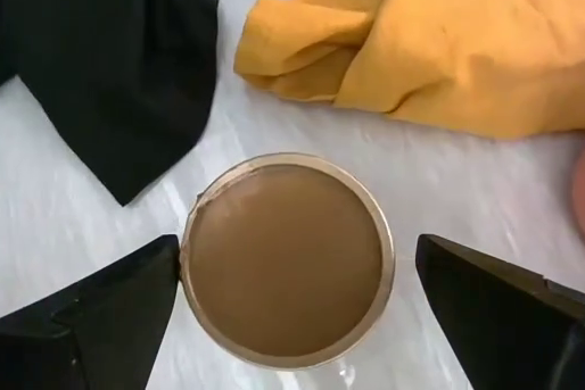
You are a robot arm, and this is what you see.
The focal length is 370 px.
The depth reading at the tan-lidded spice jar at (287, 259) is 4 inches.
